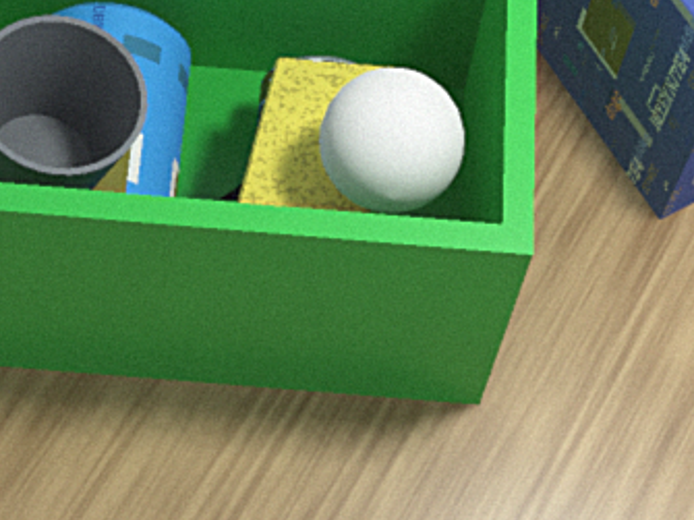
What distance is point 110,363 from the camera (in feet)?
3.175

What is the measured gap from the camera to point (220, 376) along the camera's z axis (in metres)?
0.974

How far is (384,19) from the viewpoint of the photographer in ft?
3.327

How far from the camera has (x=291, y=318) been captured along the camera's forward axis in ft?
2.980

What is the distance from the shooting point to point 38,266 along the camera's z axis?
2.867 ft
